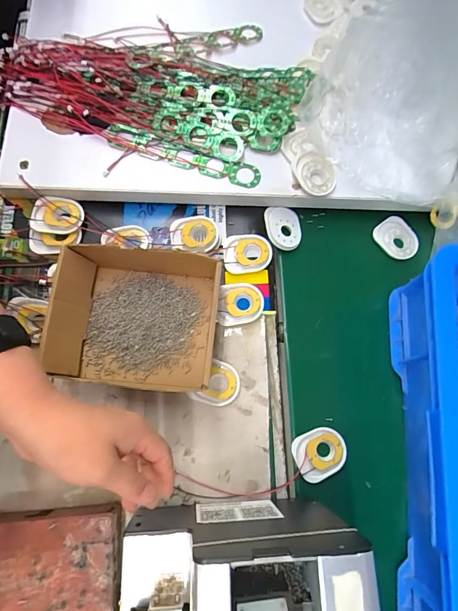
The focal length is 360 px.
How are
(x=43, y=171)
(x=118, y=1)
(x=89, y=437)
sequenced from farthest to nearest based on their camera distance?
1. (x=118, y=1)
2. (x=43, y=171)
3. (x=89, y=437)

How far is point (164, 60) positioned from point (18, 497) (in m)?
0.54

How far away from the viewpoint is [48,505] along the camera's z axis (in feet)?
1.20

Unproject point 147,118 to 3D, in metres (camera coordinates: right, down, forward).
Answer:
(-0.100, -0.228, 0.443)

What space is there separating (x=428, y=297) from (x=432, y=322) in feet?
0.08

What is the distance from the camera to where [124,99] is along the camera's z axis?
1.456ft

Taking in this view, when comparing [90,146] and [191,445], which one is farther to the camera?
[90,146]

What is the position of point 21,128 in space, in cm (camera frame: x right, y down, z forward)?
(-25.6, -21.9, 44.7)

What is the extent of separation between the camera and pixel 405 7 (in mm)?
366

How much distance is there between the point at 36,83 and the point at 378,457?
0.61 meters

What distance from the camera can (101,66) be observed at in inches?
17.93

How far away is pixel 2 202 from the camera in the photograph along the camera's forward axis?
447 mm

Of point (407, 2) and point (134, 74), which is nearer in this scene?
point (407, 2)

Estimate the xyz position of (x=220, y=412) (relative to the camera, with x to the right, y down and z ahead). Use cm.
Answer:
(-0.9, 11.7, 39.7)

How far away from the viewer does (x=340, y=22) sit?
0.51 meters

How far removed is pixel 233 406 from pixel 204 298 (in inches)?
4.94

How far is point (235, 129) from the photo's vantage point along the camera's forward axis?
44.2 cm

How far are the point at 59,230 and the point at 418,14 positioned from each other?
45.3cm

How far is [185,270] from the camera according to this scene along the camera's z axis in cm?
41.0

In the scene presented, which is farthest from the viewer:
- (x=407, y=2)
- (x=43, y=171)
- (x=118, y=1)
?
(x=118, y=1)

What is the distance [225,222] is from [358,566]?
1.203 feet

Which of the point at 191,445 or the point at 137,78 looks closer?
the point at 191,445

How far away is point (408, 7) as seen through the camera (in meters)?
0.37
